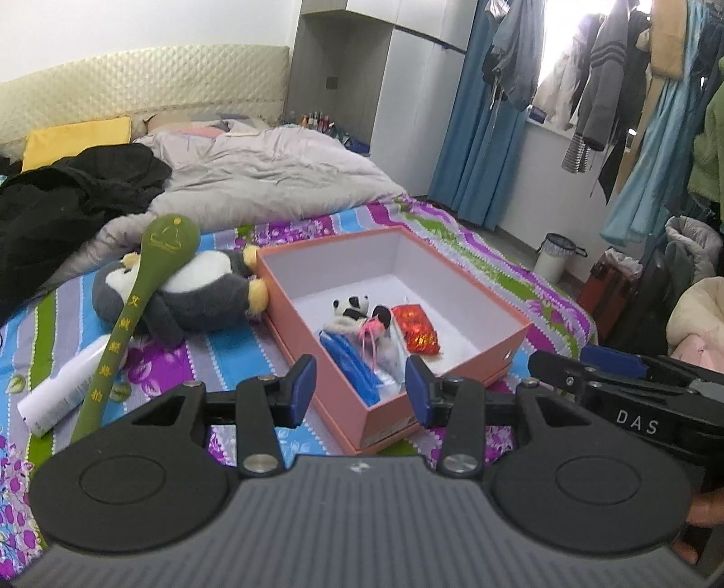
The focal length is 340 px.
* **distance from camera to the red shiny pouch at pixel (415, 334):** 0.51 m
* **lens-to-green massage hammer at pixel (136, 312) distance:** 0.41 m
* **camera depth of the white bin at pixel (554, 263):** 2.00 m
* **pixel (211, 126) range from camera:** 1.25 m
